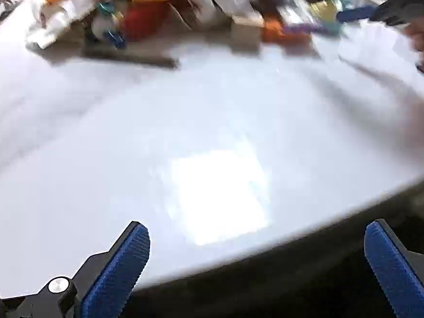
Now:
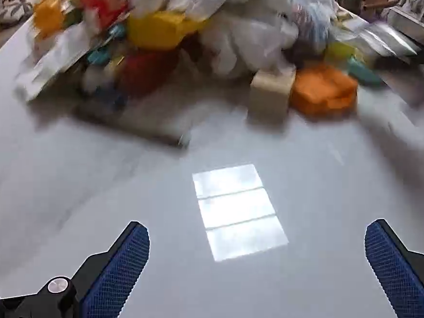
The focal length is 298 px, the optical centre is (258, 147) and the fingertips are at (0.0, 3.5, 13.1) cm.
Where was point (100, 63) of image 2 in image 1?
[107, 13]
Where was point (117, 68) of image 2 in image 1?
[119, 19]
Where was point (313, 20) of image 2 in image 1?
out of view
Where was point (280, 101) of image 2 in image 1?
[254, 32]
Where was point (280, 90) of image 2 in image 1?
[251, 27]
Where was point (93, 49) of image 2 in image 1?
[99, 5]
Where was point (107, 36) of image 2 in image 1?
out of view
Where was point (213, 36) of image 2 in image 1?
out of view
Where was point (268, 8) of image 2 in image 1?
out of view
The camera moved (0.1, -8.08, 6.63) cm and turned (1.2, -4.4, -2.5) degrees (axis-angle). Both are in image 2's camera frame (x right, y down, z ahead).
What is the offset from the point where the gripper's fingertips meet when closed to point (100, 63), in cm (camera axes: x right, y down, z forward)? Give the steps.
In image 1: (107, 13)
Lens distortion: too large to triangulate
Estimated depth ≈ 24.9 cm
Right of the camera ≈ -15.1 cm
Down from the camera ≈ -8.1 cm
From the fingertips = (right, down, depth) - fingertips = (-15.1, -8.1, 24.9) - (0.0, 3.5, 13.1) = (-15.1, -11.6, 11.8) cm
Between the fingers? no
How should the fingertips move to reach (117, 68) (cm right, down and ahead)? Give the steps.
In image 1: (119, 19)
Lens distortion: too large to triangulate
Estimated depth ≈ 25.6 cm
Right of the camera ≈ -13.5 cm
Down from the camera ≈ -7.6 cm
From the fingertips = (right, down, depth) - fingertips = (-13.5, -7.6, 25.6) - (0.0, 3.5, 13.1) = (-13.5, -11.1, 12.5) cm
Between the fingers? no
